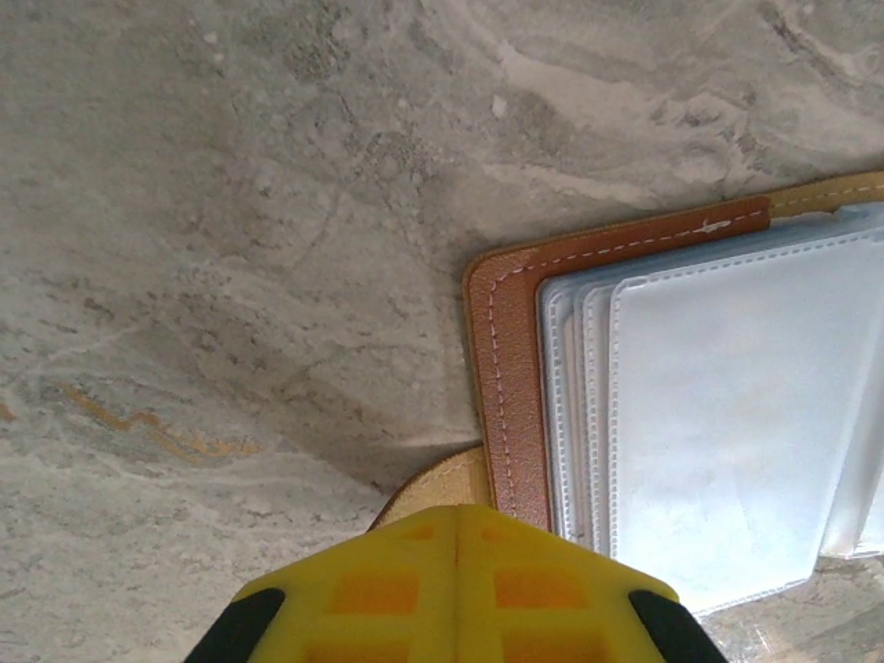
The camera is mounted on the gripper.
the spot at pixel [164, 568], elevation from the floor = 0.0 centimetres
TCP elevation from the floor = 2.1 centimetres
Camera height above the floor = 8.6 centimetres
